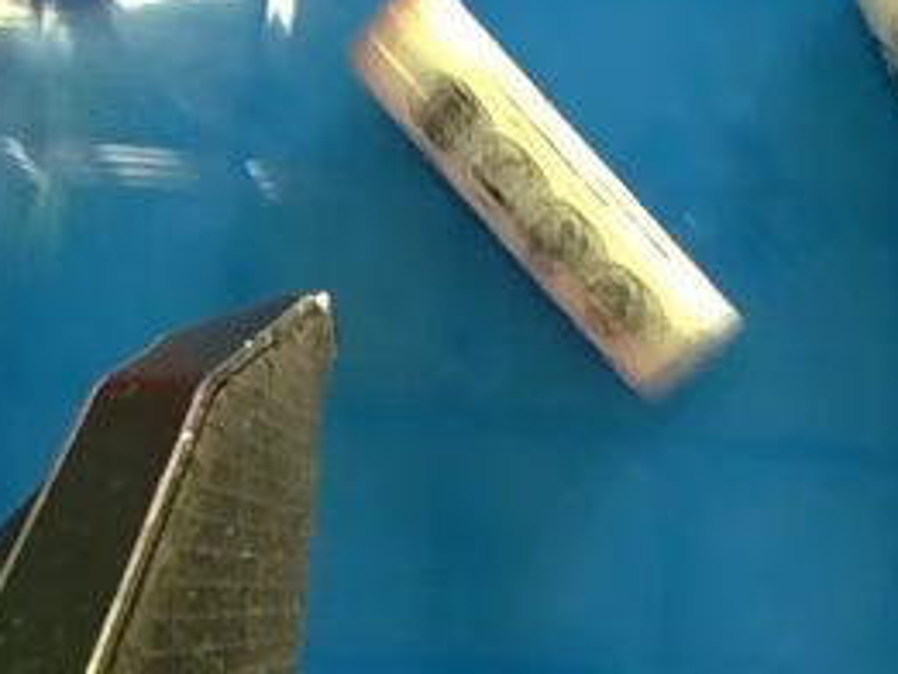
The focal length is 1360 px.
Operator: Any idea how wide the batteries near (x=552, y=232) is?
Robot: 0.5 inches
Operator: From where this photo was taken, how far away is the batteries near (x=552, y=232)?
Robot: 5.7 inches
